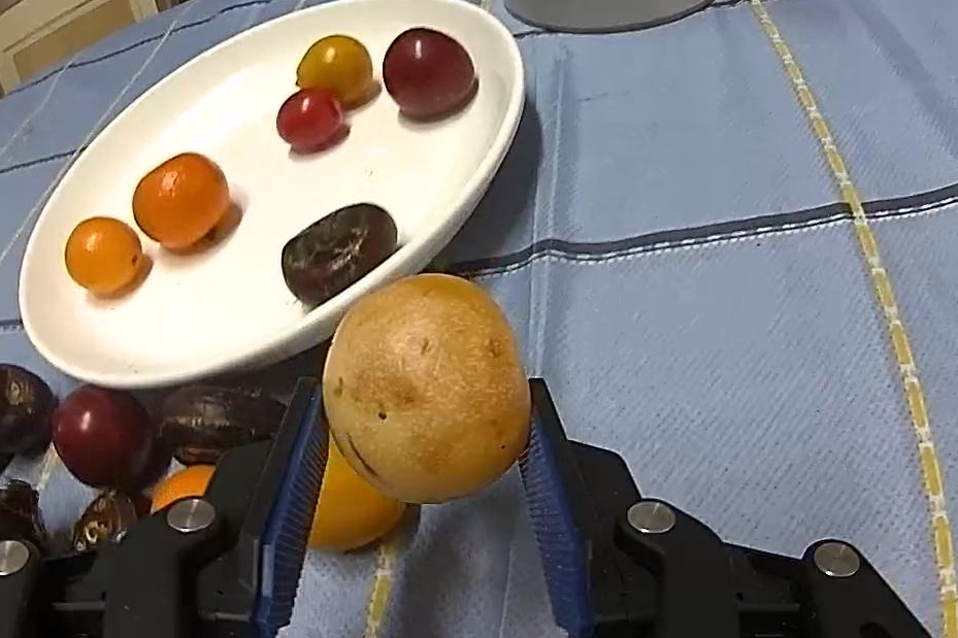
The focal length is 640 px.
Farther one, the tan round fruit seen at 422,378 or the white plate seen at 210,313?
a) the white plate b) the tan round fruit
a
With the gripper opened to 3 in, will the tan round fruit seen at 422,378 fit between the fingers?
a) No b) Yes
b
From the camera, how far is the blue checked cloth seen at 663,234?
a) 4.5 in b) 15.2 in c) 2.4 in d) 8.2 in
d
